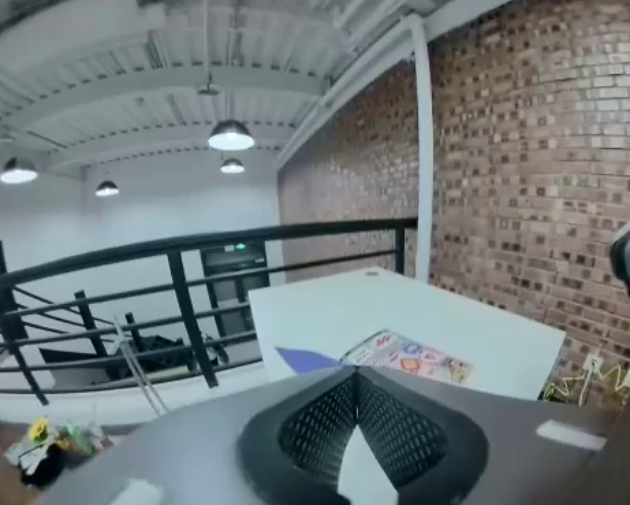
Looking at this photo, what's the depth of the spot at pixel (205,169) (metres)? Its depth is about 5.053 metres.
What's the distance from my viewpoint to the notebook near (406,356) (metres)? About 0.338 metres from the camera.
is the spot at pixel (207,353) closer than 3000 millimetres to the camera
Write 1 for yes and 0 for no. 1
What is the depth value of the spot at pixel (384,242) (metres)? It's about 1.909 metres away.
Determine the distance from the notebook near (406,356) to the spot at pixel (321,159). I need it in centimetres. My estimate is 320.8 centimetres.
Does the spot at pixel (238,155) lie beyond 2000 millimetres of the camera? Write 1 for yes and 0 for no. 1
